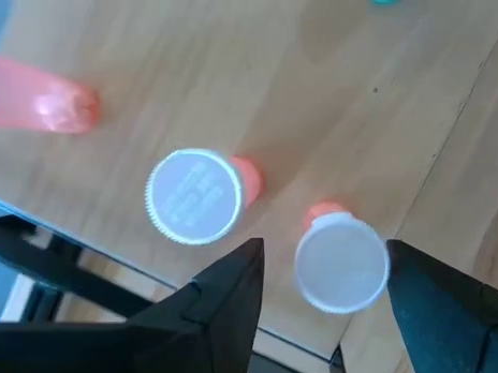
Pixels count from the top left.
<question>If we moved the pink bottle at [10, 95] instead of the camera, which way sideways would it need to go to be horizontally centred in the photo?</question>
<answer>right</answer>
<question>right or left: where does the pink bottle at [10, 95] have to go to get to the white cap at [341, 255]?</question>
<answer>right</answer>
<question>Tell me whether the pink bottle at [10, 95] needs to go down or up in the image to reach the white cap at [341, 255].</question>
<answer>down</answer>
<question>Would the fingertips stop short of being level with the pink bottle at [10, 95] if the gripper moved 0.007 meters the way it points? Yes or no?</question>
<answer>yes</answer>
